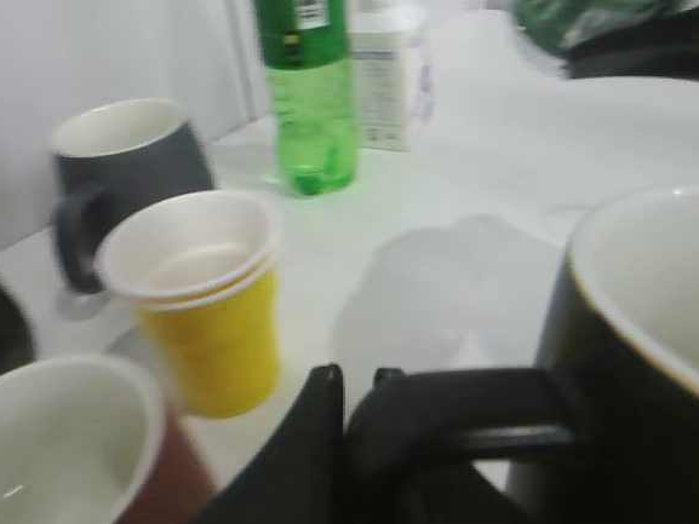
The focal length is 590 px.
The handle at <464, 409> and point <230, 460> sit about 0.206m from each other.
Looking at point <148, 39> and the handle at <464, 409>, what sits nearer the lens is the handle at <464, 409>.
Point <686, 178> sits 0.396m from the camera.
